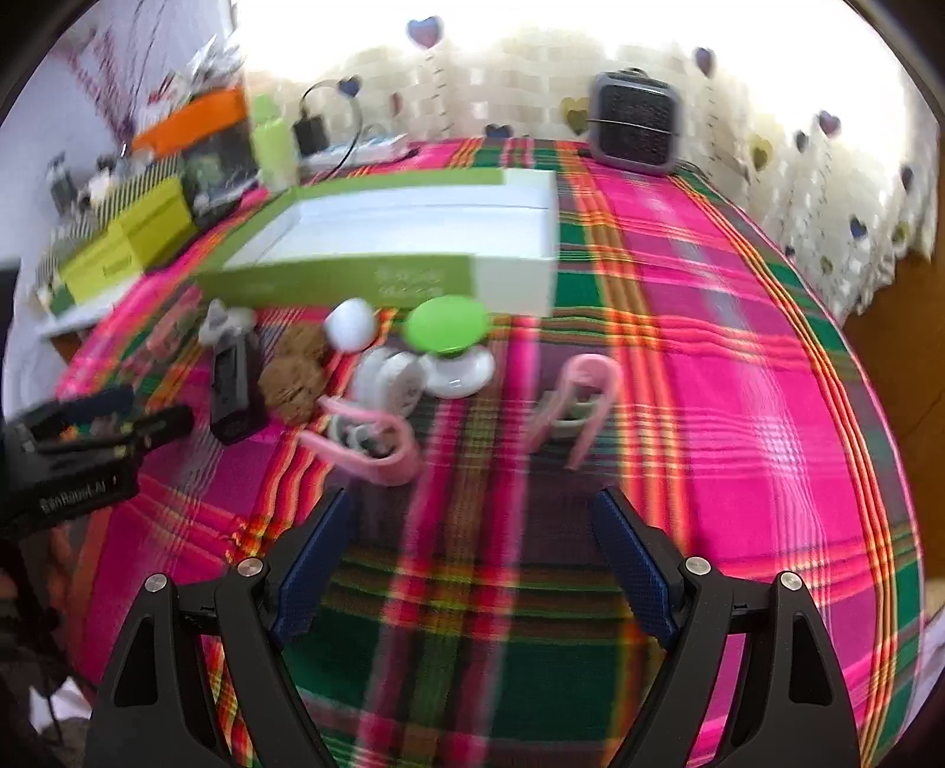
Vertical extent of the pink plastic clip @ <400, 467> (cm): 1.7
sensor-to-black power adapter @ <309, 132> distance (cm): 40.8
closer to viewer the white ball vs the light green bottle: white ball
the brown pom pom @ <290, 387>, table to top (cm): 2.8
